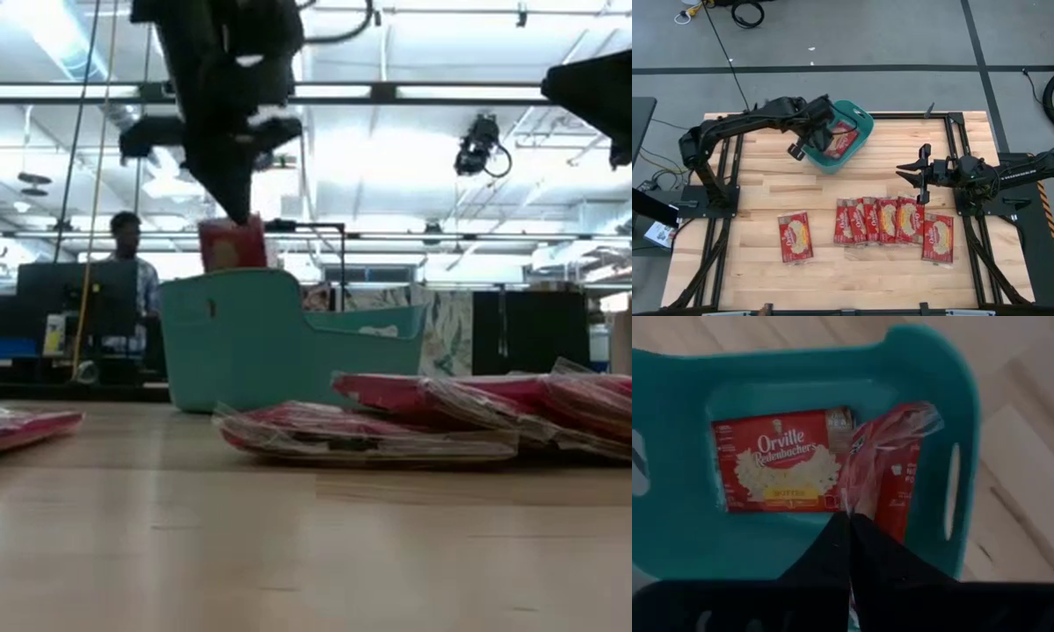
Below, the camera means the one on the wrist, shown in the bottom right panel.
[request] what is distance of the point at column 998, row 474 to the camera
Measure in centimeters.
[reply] 24.8 cm
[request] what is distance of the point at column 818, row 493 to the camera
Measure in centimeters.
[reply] 28.3 cm
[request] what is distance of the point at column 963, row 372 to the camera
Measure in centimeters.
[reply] 13.3 cm
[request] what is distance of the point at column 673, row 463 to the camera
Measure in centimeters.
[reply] 27.3 cm
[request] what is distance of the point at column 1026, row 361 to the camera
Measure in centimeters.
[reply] 22.6 cm
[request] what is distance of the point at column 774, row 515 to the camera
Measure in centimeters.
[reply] 30.8 cm
